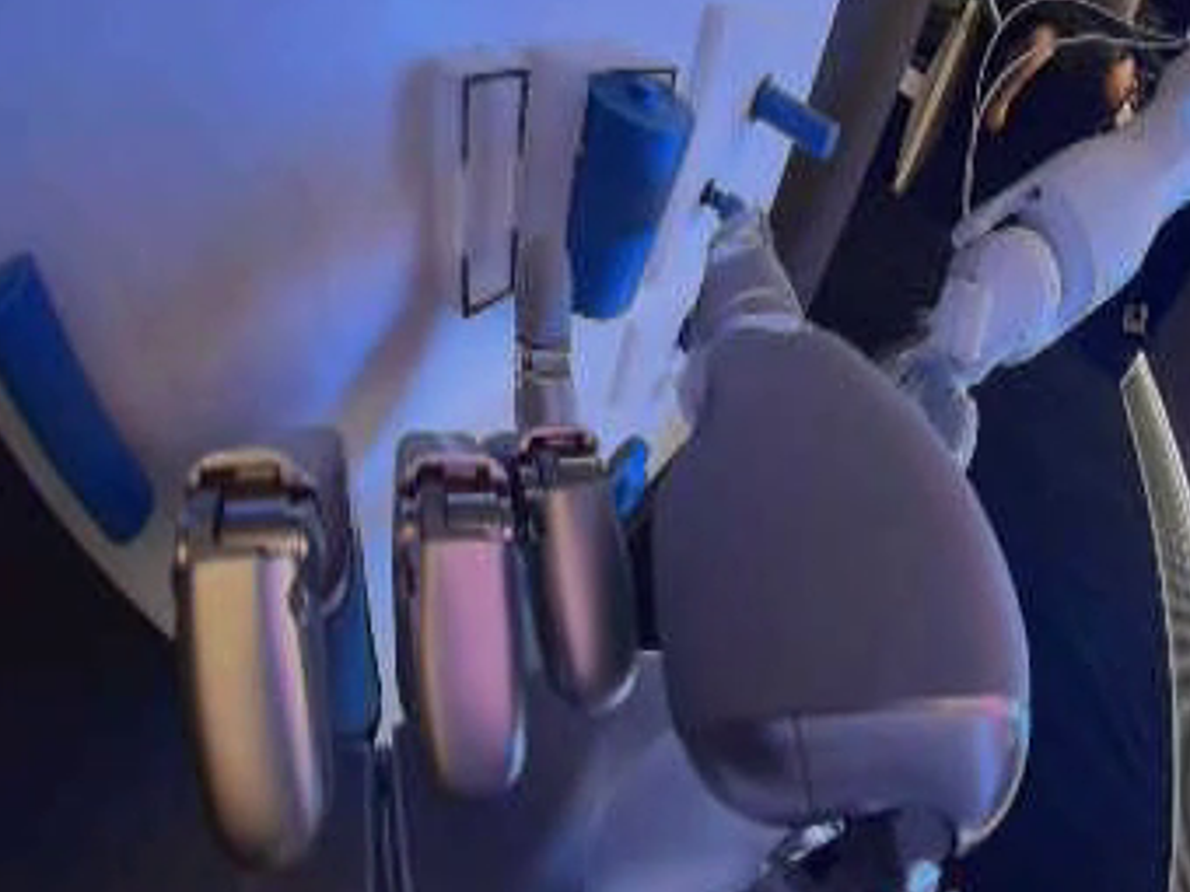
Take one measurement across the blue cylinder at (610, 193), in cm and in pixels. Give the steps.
True size ≈ 2.8 cm
Edges: (571, 187), (668, 204)
Size in the image = √((668 - 571)² + (204 - 187)²) = 98 px
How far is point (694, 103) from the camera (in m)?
0.18
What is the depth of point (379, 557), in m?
0.17
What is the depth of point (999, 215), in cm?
33.1
